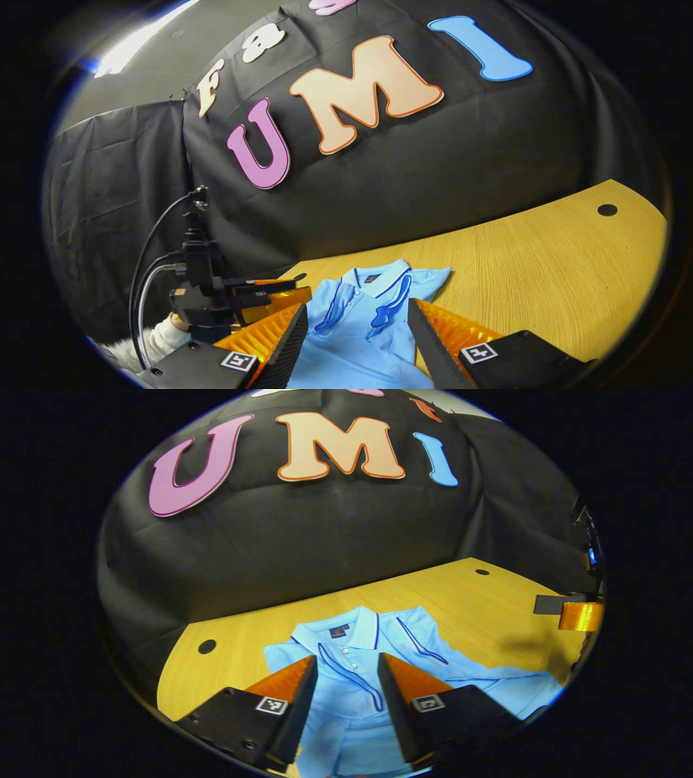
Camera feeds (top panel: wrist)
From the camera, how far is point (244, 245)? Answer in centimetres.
Approx. 78.4 centimetres
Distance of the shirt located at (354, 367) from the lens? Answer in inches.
Approx. 7.0 inches
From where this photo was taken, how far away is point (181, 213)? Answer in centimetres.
Approx. 72.1 centimetres
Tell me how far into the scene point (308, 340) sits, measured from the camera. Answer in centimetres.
Approx. 26.7 centimetres
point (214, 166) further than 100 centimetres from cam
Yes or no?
No
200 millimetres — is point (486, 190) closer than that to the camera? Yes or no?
No
